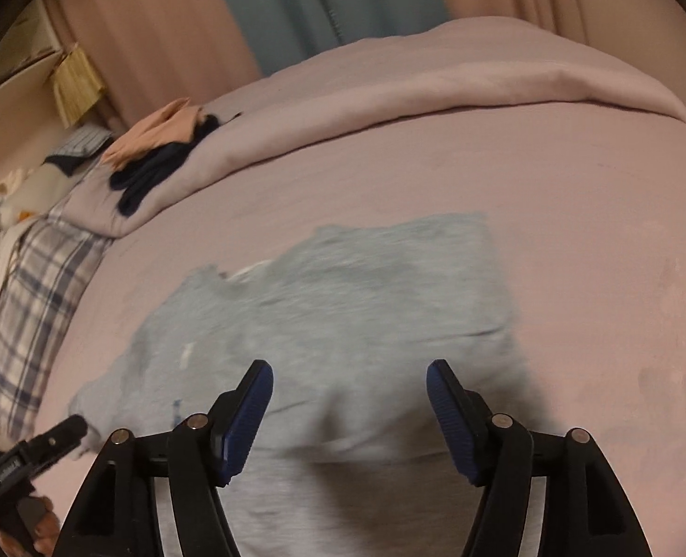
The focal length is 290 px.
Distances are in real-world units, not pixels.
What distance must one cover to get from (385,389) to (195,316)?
0.23m

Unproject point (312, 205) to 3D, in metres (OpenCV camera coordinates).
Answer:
(-0.038, -0.091, 0.352)

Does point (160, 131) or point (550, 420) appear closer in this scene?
point (550, 420)

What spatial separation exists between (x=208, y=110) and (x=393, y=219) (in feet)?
3.29

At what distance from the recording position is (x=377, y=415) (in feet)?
0.55

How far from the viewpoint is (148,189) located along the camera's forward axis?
580 mm

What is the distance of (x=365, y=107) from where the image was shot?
404mm

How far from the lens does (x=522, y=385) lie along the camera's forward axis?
14.4 centimetres

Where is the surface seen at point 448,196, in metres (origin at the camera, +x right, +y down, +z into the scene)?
(0.107, -0.086, 0.275)

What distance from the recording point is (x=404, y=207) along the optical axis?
28.7 cm

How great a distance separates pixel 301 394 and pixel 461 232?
7.34 inches

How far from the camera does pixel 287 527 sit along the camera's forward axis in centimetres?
13.2

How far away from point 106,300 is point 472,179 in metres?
0.69

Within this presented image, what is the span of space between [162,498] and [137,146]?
69.2 centimetres

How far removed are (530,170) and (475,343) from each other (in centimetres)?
22.2

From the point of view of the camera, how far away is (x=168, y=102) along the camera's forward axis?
1.04m

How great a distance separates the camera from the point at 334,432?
16.8cm

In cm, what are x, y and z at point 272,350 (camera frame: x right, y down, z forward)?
(-5.8, 5.8, 22.6)

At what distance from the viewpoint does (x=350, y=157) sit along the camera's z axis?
1.306 ft

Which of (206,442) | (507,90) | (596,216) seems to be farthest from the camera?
(507,90)

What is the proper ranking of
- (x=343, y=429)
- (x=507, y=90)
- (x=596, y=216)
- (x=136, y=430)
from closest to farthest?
(x=343, y=429), (x=596, y=216), (x=136, y=430), (x=507, y=90)

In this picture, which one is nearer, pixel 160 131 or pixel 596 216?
pixel 596 216

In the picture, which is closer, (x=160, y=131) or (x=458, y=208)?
(x=458, y=208)
